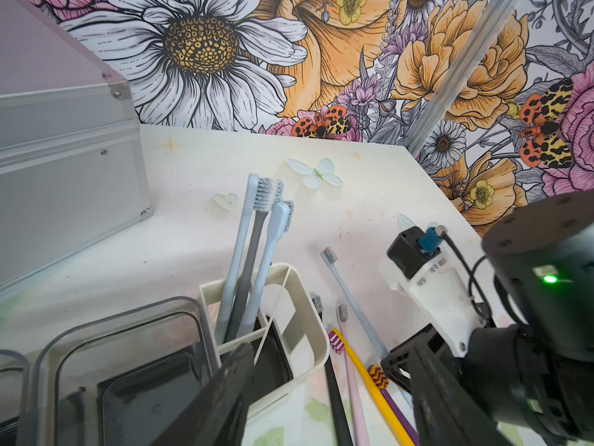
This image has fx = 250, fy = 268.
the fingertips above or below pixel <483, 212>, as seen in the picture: below
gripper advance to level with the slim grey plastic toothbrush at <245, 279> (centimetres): 7.9
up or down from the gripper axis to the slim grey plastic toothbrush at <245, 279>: down
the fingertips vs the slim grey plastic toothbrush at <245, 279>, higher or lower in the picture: lower
